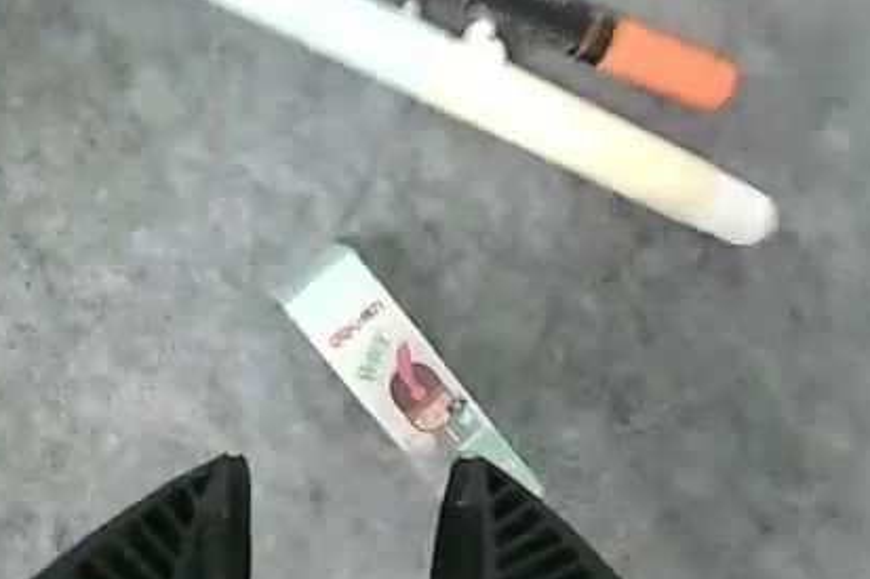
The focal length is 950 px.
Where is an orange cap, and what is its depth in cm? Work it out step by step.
Position in the image: (643, 57)
Edge pixels: (612, 43), (732, 94)
Size in pixels = √((732 − 612)² + (94 − 43)²) = 130 px
Actual size ≈ 2.6 cm
Distance from the camera = focal length × actual size / size in pixels = 950 × 2.6 / 130 = 19.0 cm
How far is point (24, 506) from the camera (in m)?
0.179
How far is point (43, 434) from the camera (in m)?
0.178
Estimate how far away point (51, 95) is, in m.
0.173
